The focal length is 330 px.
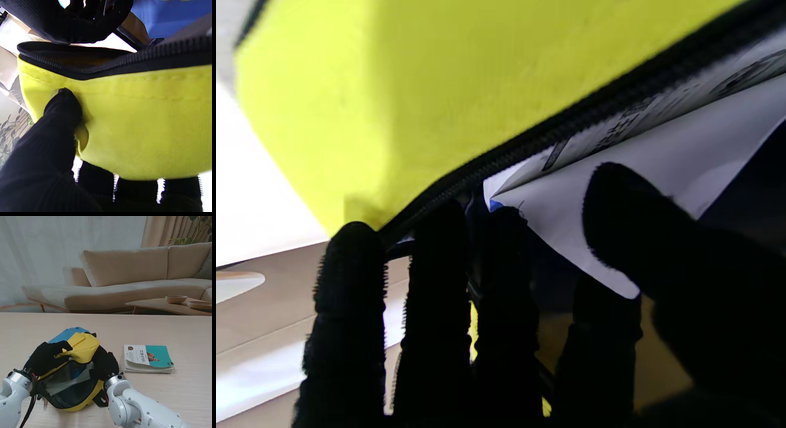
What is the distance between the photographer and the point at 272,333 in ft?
1.455

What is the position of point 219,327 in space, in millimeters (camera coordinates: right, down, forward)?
(-362, 147, 435)

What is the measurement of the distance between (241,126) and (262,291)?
0.412 metres

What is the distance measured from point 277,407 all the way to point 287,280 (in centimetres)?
16.3

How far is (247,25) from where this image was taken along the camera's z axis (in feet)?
0.313

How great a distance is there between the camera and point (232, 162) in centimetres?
16.5

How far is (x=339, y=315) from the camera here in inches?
3.43

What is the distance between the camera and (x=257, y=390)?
0.419 m

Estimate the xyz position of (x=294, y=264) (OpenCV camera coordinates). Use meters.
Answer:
(-0.294, 0.072, 0.481)

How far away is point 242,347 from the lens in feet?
1.418

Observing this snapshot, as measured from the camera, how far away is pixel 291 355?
0.440 m

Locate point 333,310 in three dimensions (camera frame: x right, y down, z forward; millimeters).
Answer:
(-44, 25, 87)

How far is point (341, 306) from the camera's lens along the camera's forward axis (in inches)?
3.44

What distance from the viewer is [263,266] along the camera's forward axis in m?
0.470
